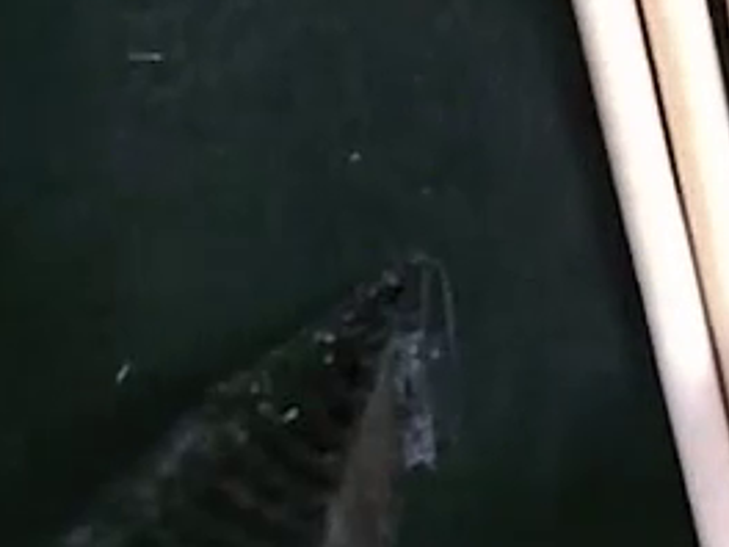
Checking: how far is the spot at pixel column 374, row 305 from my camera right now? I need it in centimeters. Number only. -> 12.6
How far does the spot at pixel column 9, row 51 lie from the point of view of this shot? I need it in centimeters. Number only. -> 12.3
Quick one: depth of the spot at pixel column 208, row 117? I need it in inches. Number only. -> 4.9
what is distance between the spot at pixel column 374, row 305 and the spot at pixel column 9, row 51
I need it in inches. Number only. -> 1.7
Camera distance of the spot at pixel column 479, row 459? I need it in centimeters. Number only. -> 13.7
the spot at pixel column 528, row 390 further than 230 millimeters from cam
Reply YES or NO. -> NO
